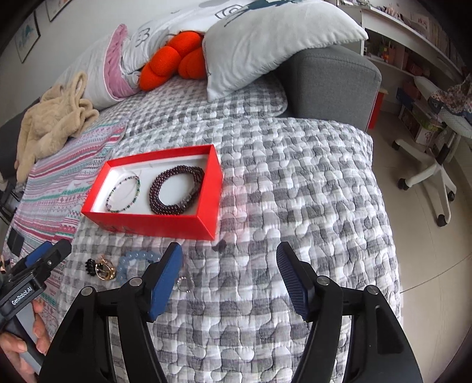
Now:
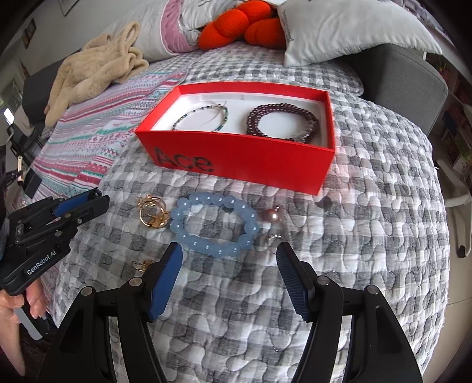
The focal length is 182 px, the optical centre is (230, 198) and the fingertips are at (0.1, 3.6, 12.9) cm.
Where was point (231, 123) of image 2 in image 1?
[142, 194]
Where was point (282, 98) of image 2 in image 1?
[178, 160]
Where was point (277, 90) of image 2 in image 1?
[174, 153]
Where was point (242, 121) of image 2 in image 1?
[148, 192]
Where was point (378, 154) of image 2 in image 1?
[283, 182]
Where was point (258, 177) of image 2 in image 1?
[166, 234]
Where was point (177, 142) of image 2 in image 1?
[108, 219]
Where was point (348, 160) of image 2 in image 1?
[248, 198]
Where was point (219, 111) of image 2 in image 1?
[136, 182]
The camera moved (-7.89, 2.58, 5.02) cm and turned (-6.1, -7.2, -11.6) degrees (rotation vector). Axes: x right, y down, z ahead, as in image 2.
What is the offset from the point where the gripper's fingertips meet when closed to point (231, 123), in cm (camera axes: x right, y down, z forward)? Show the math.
In image 1: (142, 194)
Lens distortion: too large to triangulate
Depth by eye ≈ 16.6 cm
Right of the camera ≈ 0.0 cm
Down from the camera ≈ -7.3 cm
From the fingertips = (right, down, depth) - fingertips = (0.0, -7.3, 16.6) - (0.1, 3.6, 12.9) = (-0.1, -10.9, 3.7) cm
Between the fingers? no
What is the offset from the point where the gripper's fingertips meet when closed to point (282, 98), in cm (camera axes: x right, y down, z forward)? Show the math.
In image 1: (178, 160)
Lens distortion: too large to triangulate
Depth by eye ≈ 16.3 cm
Right of the camera ≈ 5.4 cm
Down from the camera ≈ -10.5 cm
From the fingertips = (right, down, depth) - fingertips = (5.4, -10.5, 16.3) - (0.1, 3.6, 12.9) = (5.3, -14.1, 3.4) cm
Between the fingers? no
